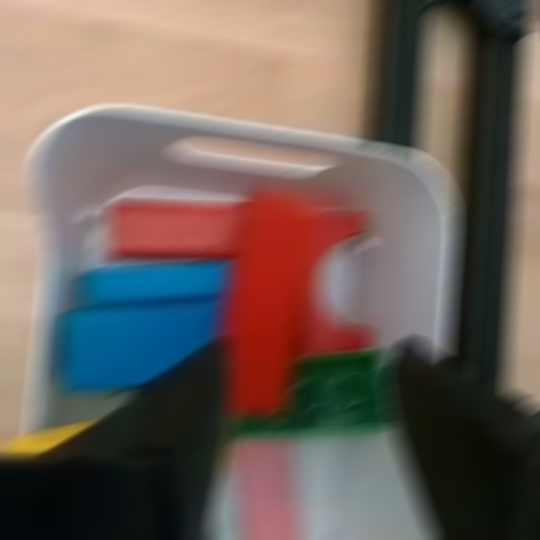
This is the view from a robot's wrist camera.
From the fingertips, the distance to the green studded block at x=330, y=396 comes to 4 inches.
